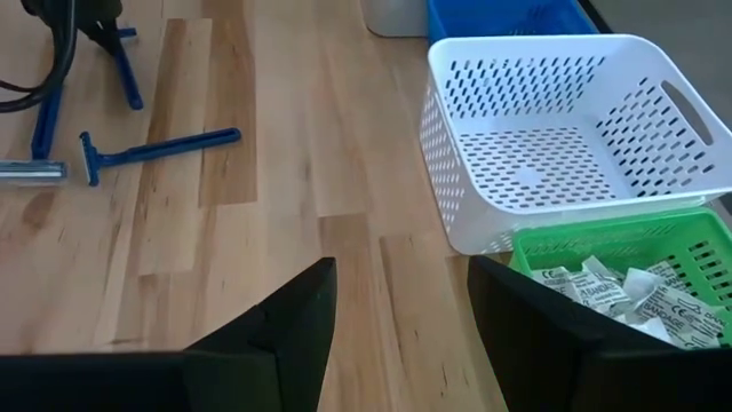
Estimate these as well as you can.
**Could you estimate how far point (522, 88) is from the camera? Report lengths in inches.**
12.6 inches

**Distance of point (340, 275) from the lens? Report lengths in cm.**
26.4 centimetres

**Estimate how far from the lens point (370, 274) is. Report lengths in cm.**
26.6 centimetres

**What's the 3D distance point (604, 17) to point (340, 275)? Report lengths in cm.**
248.3 centimetres

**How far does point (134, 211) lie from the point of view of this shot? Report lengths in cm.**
27.2 centimetres

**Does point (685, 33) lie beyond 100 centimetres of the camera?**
Yep

